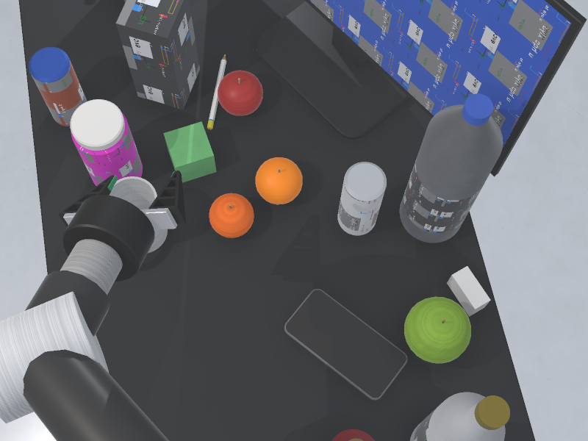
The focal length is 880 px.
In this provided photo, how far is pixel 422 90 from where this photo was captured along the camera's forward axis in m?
1.158

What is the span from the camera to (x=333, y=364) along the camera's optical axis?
113.7 cm

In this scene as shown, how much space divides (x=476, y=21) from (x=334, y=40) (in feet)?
1.187

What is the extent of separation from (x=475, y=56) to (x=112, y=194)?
1.568ft

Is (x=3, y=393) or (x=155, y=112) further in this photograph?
(x=155, y=112)

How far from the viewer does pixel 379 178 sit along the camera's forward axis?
1093 mm

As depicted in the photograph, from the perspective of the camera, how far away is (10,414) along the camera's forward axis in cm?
71.6

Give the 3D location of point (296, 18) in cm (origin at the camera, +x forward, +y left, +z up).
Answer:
(131.9, -0.4, 30.2)

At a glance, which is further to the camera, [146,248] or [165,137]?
[165,137]

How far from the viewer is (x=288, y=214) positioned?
47.95 inches

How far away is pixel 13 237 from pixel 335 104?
98.7 centimetres

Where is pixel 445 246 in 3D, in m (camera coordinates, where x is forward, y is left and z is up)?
(1.205, -0.206, -0.036)

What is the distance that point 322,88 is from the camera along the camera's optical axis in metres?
1.277

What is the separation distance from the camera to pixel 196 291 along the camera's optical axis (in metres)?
1.177

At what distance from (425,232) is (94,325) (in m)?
0.544

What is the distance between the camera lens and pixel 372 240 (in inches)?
47.49

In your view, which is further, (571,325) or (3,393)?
(571,325)

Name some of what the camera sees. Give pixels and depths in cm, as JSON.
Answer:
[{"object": "block", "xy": [468, 291], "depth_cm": 114.4}, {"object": "box", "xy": [160, 49], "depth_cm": 112.8}]
